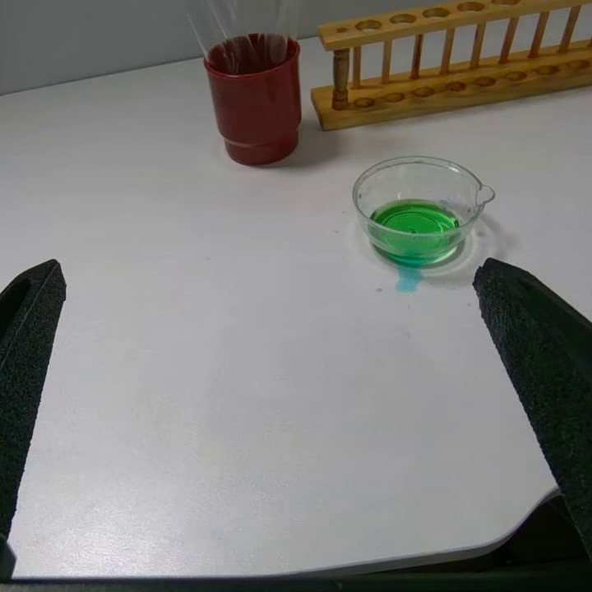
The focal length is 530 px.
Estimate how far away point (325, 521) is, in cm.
26.7
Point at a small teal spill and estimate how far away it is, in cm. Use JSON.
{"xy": [410, 276], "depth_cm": 36.6}
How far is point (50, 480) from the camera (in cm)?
30.6
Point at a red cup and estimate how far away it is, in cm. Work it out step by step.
Position in the image: (256, 101)
Endpoints: (251, 51), (255, 165)
Span in the image = sqrt((255 - 251)**2 + (165 - 51)**2) = 114 px
Actual span ~ 9.7 cm
Distance = focal length * actual span / span in the image = 530 * 9.7 / 114 = 45.1 cm
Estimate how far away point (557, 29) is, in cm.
54.5
